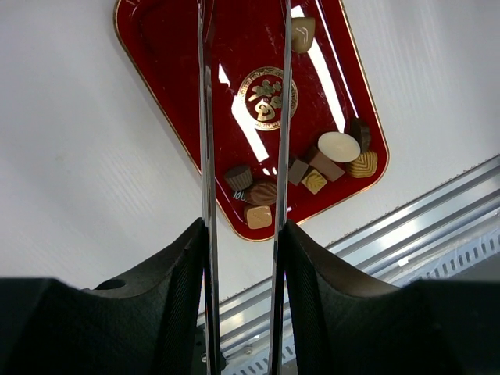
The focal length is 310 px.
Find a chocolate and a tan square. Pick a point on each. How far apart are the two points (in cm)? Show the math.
Chocolate: pixel (316, 159), depth ≈ 28.2 cm
Tan square: pixel (258, 215), depth ≈ 29.8 cm
Gap across the image ≈ 7.5 cm
Depth gap = 29.8 − 28.2 = 1.6 cm
Total distance = √(gap across the image² + depth gap²) = √(7.5² + 1.6²) = 7.7 cm
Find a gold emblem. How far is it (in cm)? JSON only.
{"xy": [259, 93], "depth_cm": 27.1}
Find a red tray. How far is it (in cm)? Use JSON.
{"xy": [155, 29], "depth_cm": 24.1}
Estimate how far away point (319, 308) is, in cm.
6.7
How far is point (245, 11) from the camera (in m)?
0.25
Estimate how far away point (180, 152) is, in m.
0.28
